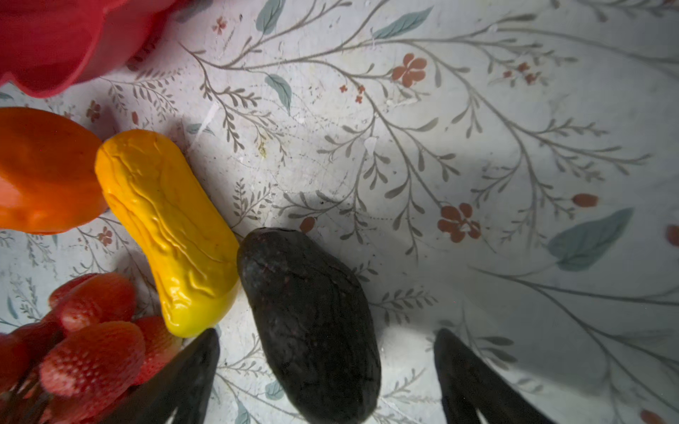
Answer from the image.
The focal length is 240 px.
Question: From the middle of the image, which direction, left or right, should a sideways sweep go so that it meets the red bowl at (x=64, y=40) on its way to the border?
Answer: left

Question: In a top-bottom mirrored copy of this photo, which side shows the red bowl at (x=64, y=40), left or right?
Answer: left

